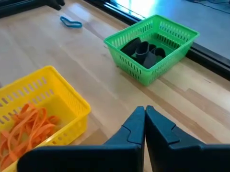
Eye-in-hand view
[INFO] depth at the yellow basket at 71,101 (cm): 23.4
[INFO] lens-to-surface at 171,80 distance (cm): 28.7
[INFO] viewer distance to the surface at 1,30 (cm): 43.5
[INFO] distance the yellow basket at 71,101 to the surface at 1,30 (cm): 34.8
